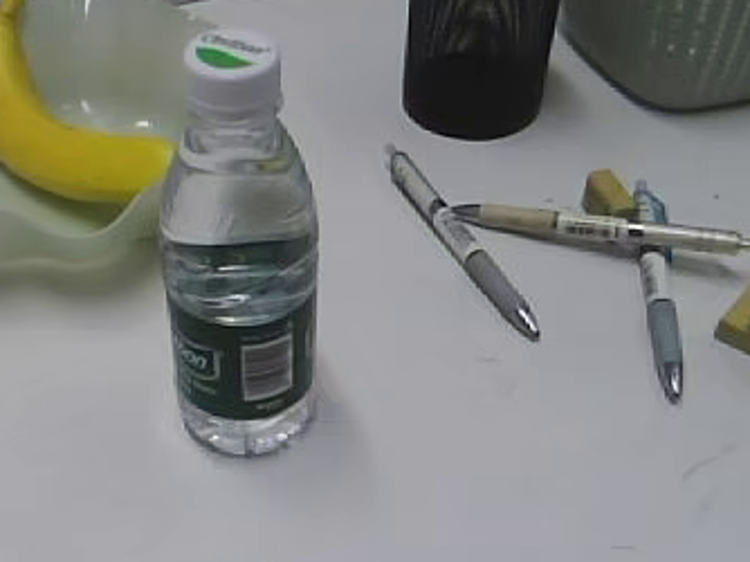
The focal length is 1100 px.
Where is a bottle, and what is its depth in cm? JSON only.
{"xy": [239, 207], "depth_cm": 36.9}
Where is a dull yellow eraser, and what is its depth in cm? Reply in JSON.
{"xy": [733, 327], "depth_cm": 48.2}
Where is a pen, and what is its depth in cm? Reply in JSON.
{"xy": [454, 234], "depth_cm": 53.2}
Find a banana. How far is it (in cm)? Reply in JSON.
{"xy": [75, 162], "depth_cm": 54.0}
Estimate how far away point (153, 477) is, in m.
0.447
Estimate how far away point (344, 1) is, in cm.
71.2
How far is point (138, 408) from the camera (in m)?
0.473
